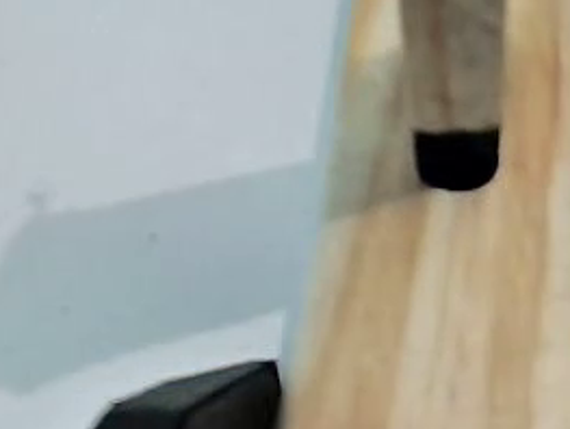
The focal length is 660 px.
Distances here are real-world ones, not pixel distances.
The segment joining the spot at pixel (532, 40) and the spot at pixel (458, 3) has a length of 4 cm.
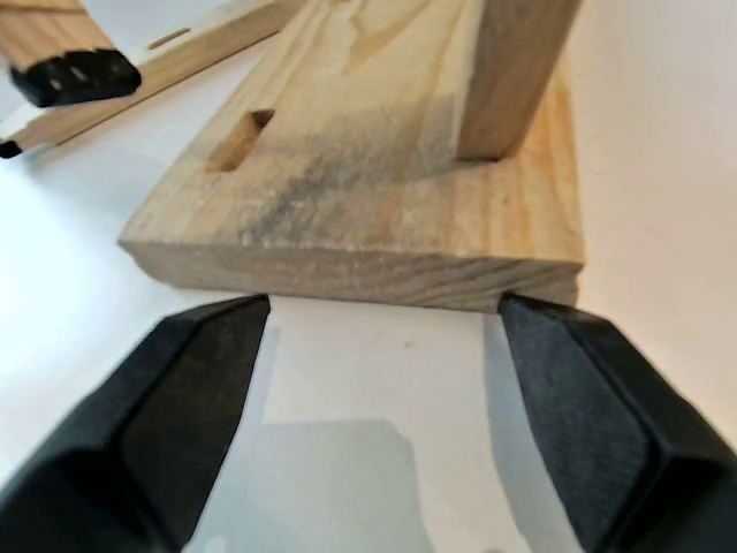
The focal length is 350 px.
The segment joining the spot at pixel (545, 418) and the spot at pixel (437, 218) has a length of 6 cm.
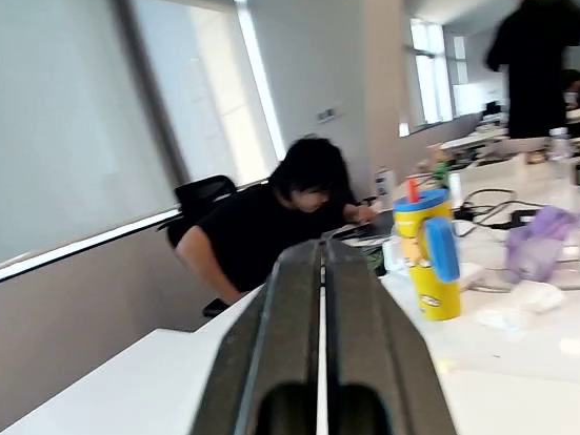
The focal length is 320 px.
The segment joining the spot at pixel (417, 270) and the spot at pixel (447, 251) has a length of 6 cm.
